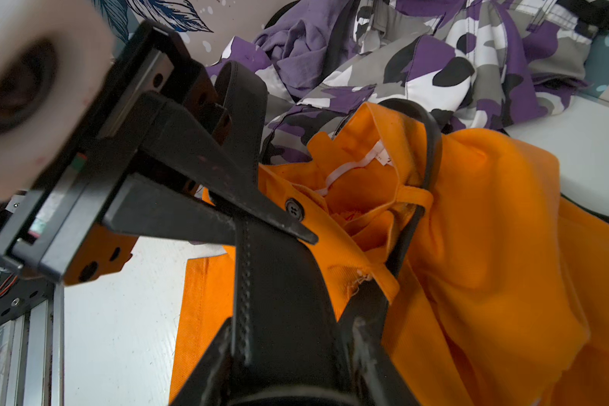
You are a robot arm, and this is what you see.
How far to the side of the end effector does the orange trousers @ column 487, row 254 lie? Roughly is fine.

5 inches right

